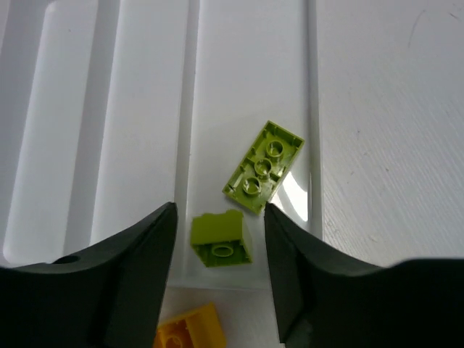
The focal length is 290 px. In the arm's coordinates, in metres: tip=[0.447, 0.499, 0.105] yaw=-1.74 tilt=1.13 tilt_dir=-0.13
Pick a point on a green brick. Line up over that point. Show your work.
Green brick: at (220, 237)
Spot straight below the gripper: (227, 217)
Gap right in the image ~ -0.005 m
Gap up in the image ~ -0.013 m
Image right, in the arm's axes = (cos(yaw), sin(yaw)) = (cos(-1.74), sin(-1.74)) = (-0.168, -0.986)
Image up, in the arm's axes = (-sin(yaw), cos(yaw)) = (0.986, -0.168)
Move = gap right * image right + gap up * image up = -0.005 * (-0.168, -0.986) + (-0.013) * (0.986, -0.168) = (-0.012, 0.007) m
Goal = tip + move = (0.447, 0.499) + (-0.012, 0.007) = (0.435, 0.506) m
Length of the move = sqrt((-0.012)**2 + 0.007**2) = 0.014 m
Lined up already (within 0.02 m)? 0.014 < 0.02, so yes
